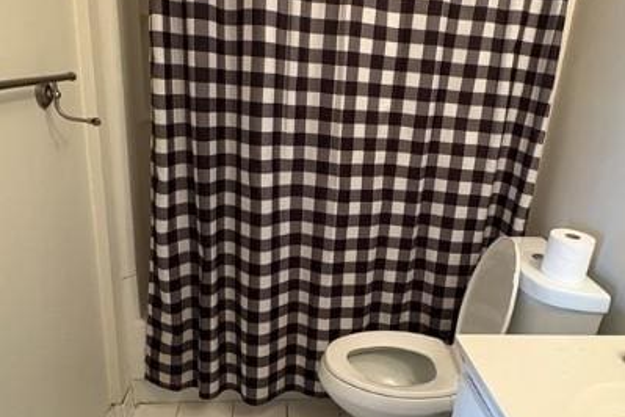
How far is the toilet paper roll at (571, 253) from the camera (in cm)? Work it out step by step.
Edges: (574, 229), (560, 283)
Physical size ≈ 15.3 cm
Apparent size = √((574 − 560)² + (283 − 229)²) = 56 px
Focal length ≈ 480 px
Depth = focal length × physical size / apparent size = 480 × 15.3 / 56 = 131.1 cm
